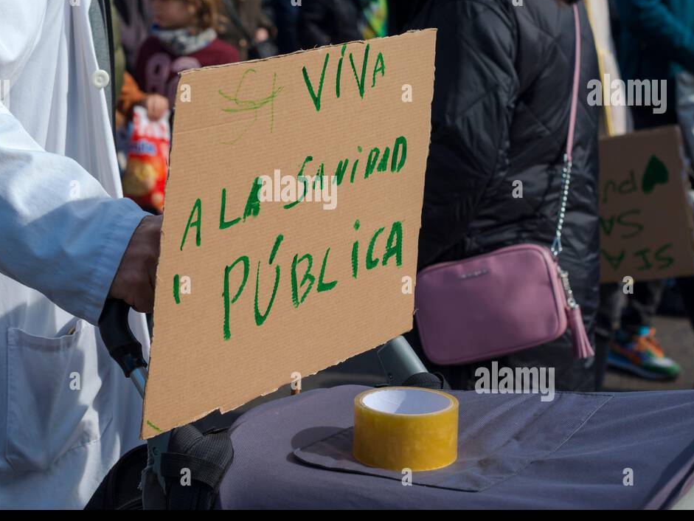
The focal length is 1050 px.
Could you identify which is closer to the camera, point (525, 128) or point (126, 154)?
point (525, 128)

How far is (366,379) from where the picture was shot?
15.2 feet

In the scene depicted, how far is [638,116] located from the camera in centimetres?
513

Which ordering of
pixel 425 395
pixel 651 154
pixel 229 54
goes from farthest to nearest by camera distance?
1. pixel 229 54
2. pixel 651 154
3. pixel 425 395

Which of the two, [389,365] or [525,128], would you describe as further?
[525,128]

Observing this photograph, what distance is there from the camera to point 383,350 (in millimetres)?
1501

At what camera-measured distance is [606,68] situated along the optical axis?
131 inches

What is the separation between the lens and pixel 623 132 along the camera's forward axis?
3.55 metres

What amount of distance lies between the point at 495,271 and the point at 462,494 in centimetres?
118

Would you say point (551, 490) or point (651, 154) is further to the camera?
point (651, 154)

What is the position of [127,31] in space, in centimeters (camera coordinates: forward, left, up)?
(541, 115, 120)

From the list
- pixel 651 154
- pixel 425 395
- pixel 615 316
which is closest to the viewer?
pixel 425 395

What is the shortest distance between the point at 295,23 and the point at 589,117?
16.8ft

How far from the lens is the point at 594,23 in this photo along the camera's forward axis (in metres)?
3.19

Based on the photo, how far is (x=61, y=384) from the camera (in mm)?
1552

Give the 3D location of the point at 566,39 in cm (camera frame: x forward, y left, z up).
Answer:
(229, -48, 48)

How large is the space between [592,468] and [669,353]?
13.6ft

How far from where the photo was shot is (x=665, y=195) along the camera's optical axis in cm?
329

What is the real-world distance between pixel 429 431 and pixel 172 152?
42cm

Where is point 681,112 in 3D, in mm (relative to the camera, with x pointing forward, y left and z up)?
(4977, -1569, 695)

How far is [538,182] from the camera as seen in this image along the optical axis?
89.9 inches

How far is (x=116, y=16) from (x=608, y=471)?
168 inches

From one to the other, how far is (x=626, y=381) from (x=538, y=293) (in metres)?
2.63
